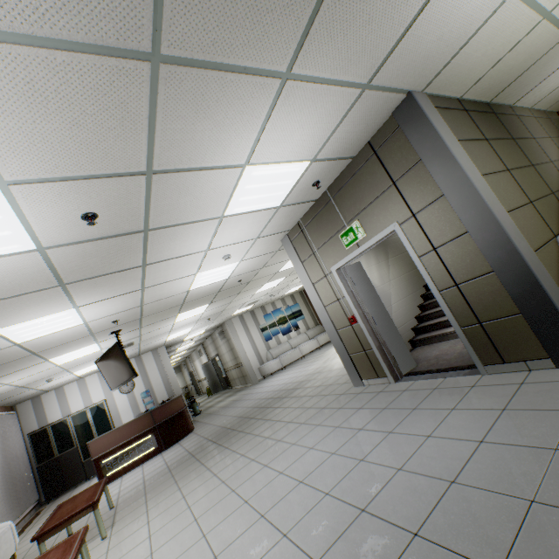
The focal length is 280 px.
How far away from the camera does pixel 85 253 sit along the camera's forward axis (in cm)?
321

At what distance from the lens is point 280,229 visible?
5359 millimetres

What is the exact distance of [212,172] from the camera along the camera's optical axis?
9.52 feet

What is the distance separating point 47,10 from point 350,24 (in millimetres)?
1883

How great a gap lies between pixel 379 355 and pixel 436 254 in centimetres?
200

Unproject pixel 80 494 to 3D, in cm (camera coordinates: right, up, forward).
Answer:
(-349, -379, 491)

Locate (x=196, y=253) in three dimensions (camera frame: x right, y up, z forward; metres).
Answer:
(-1.38, 0.43, 4.62)

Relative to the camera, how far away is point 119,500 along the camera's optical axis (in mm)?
5461

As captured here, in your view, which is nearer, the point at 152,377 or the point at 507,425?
the point at 507,425

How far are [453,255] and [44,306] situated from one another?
5440 millimetres

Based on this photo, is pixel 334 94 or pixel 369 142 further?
pixel 369 142

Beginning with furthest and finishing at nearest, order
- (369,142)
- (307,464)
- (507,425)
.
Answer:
(369,142) > (307,464) > (507,425)

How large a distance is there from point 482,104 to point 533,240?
252cm

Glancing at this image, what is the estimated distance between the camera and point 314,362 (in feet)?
35.6

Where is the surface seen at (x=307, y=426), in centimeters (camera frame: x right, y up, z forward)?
(45, -239, 454)

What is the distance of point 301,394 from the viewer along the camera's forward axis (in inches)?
269

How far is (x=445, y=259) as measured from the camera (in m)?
3.40

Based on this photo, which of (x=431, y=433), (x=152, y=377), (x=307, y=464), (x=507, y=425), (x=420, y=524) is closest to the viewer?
(x=420, y=524)

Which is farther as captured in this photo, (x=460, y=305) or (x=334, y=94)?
(x=460, y=305)

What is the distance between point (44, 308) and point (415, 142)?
5.39 meters

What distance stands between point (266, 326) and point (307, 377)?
243 inches

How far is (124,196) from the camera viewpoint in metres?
2.65

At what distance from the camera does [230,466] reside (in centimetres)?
442
